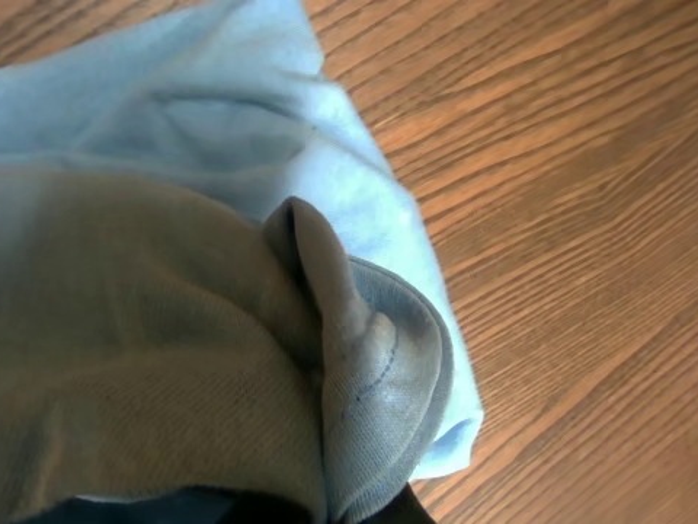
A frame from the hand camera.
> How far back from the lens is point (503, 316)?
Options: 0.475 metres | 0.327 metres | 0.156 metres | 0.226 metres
0.226 metres
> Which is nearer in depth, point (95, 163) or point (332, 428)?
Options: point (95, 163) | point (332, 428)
point (332, 428)
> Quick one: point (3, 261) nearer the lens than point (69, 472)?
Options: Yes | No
No
